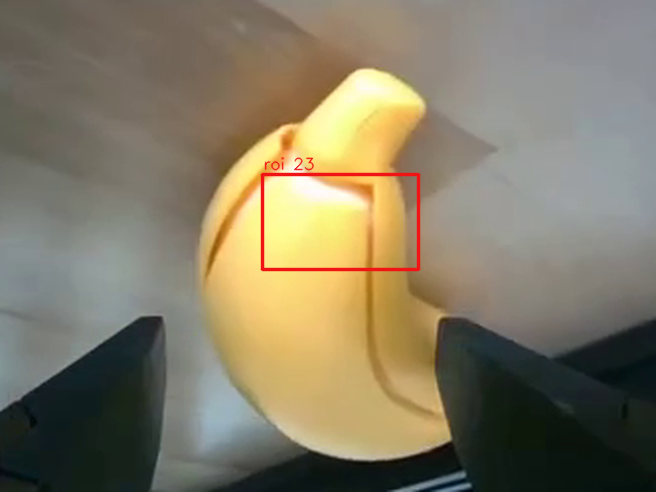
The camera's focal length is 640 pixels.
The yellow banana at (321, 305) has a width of 3.3 centimetres.
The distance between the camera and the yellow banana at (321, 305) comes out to 9.8 centimetres.
